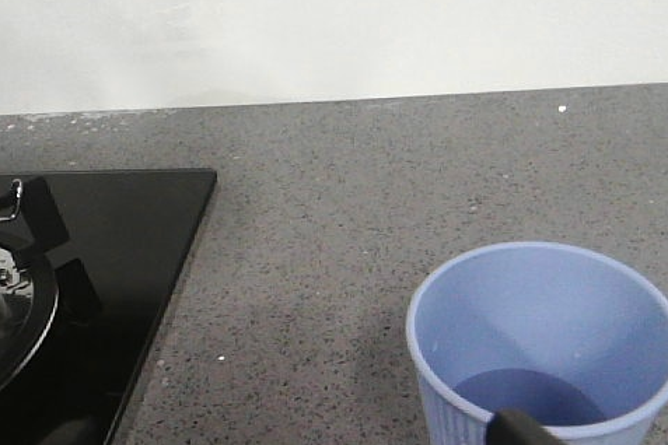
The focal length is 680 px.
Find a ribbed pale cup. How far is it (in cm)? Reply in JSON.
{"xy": [546, 378], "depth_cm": 27.2}
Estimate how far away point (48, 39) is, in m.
0.54
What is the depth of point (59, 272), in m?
0.42
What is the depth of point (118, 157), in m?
0.52
